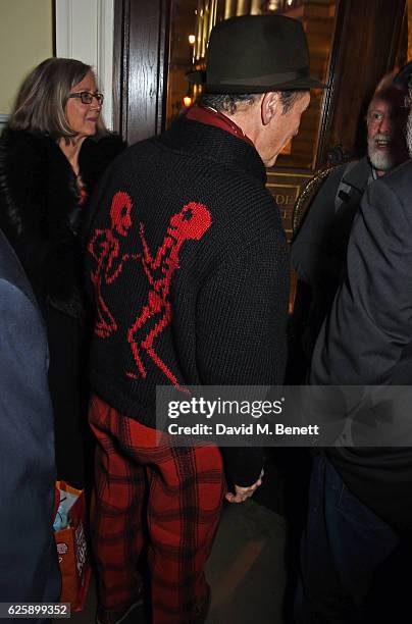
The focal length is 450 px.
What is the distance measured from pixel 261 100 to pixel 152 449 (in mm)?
920

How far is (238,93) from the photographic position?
1.06m

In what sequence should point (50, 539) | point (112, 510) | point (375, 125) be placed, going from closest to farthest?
1. point (50, 539)
2. point (112, 510)
3. point (375, 125)

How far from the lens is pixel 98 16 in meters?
1.96

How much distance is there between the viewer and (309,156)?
2.41 metres

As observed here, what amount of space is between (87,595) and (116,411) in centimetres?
95

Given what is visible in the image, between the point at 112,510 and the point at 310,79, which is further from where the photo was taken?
the point at 112,510

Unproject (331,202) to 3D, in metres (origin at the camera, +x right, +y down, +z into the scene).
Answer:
(0.58, -0.51, 2.07)

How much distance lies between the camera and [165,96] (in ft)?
7.12

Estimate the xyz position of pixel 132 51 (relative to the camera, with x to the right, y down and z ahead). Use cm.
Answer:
(-33, -118, 204)

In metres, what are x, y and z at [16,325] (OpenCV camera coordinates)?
(-0.21, 0.02, 0.51)

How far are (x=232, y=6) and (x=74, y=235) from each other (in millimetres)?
1326

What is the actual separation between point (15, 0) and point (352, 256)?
1937 millimetres

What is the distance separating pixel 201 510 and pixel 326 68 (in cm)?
210

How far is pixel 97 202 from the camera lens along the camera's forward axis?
4.13ft

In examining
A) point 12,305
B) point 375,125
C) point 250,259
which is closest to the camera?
point 12,305

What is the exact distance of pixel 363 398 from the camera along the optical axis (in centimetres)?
102

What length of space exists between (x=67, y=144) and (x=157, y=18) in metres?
0.71

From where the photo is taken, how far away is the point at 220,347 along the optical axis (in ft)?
3.28

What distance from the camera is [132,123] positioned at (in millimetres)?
2203

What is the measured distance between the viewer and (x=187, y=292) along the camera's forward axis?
3.21 ft

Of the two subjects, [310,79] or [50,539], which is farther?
[310,79]

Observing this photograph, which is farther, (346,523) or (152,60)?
(152,60)
